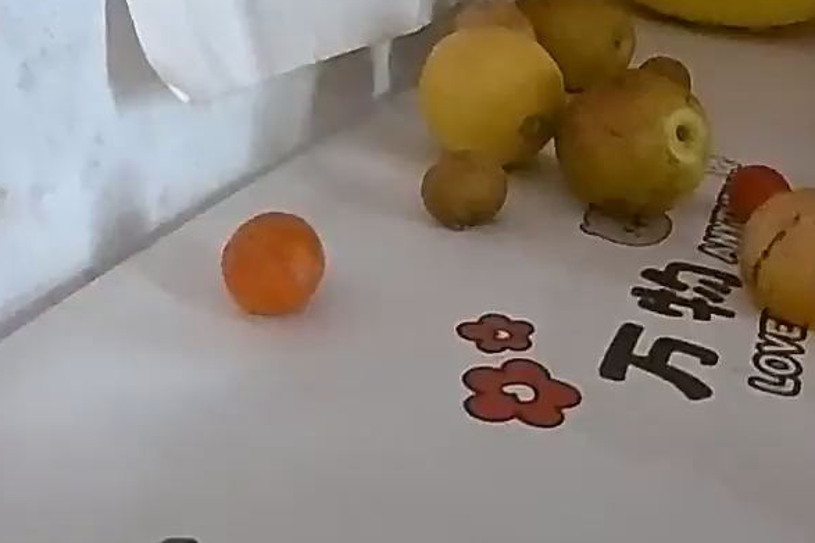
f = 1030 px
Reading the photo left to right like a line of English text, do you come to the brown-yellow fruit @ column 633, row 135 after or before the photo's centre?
after
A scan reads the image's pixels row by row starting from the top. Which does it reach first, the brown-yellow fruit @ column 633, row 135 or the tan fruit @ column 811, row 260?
the brown-yellow fruit
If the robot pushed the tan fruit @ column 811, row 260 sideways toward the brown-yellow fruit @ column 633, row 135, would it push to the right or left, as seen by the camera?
left
